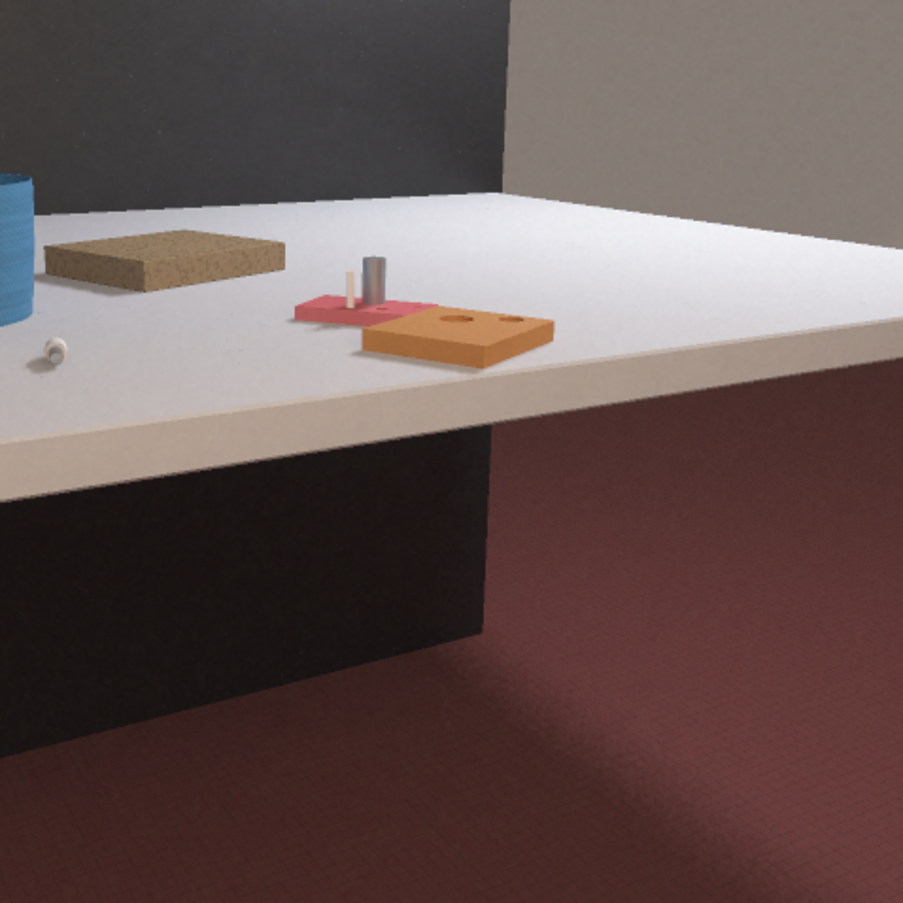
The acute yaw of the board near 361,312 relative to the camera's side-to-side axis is 19 degrees.
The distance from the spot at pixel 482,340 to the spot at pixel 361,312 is 124 millimeters.
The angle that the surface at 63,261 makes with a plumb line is 0 degrees.
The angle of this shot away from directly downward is 72 degrees.
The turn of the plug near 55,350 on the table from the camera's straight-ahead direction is 19 degrees.
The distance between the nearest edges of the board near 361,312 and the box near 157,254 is 140 millimeters.
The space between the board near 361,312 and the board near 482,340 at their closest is 4 millimeters.
